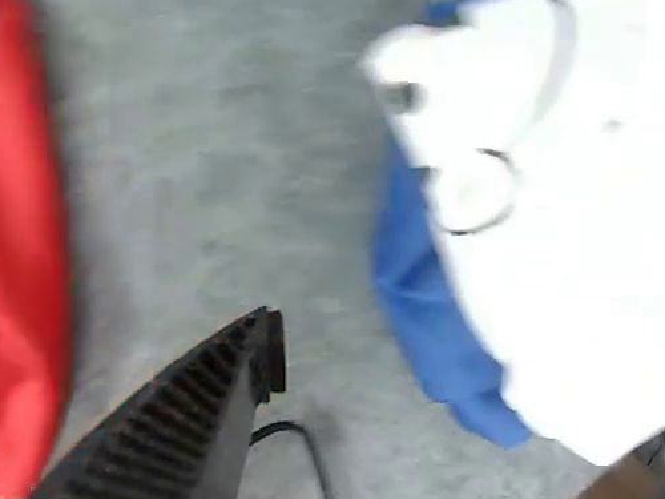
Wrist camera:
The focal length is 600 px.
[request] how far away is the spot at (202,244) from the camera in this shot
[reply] 23.0 centimetres
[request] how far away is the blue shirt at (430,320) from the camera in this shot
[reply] 21.2 centimetres
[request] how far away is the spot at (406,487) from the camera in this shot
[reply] 24.9 centimetres
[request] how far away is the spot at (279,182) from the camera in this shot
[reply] 22.8 centimetres
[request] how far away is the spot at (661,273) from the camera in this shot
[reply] 19.3 centimetres
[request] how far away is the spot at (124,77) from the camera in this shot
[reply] 22.0 centimetres
